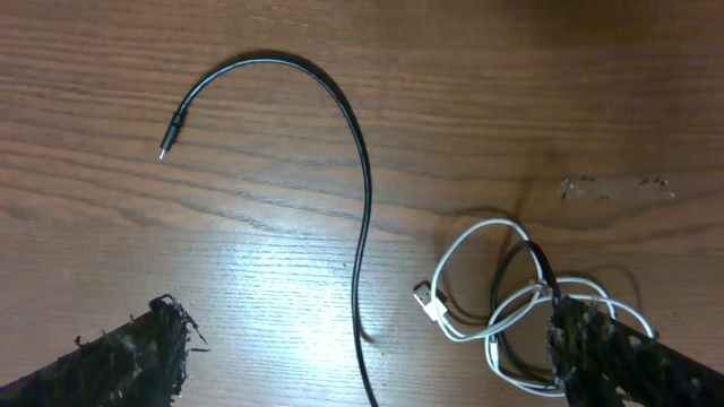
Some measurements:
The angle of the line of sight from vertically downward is 17 degrees.
